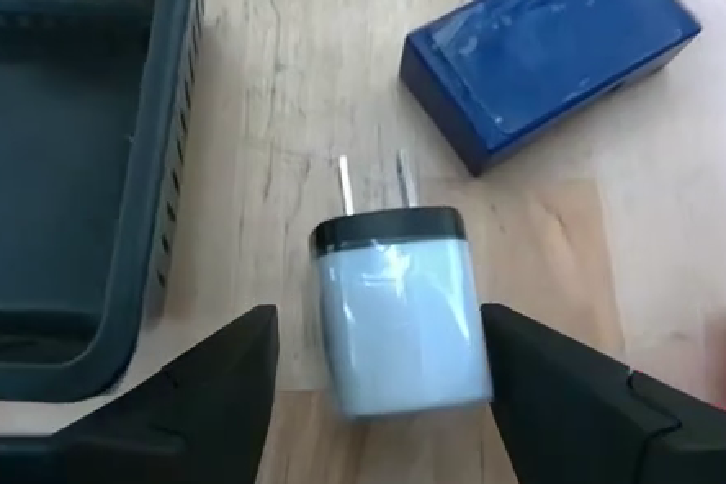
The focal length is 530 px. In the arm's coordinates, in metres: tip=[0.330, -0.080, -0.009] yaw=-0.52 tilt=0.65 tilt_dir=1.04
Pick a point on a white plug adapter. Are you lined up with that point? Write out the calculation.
White plug adapter: pixel (398, 329)
Going straight down, the gripper lands at: (382, 324)
Offset right in the picture: about 0.001 m
Offset up in the picture: about -0.004 m
Picture right, in the arm's axes = (cos(yaw), sin(yaw)) = (cos(-0.52), sin(-0.52)) = (0.868, -0.497)
Picture up, in the arm's axes = (-sin(yaw), cos(yaw)) = (0.497, 0.868)
Move = offset right * picture right + offset up * picture up = 0.001 * (0.868, -0.497) + (-0.004) * (0.497, 0.868) = (-0.001, -0.004) m
Goal = tip + move = (0.330, -0.080) + (-0.001, -0.004) = (0.329, -0.084) m
Length of the move = sqrt((-0.001)^2 + (-0.004)^2) = 0.004 m
Lined up (within 0.02 m)? 0.004 < 0.02, so yes
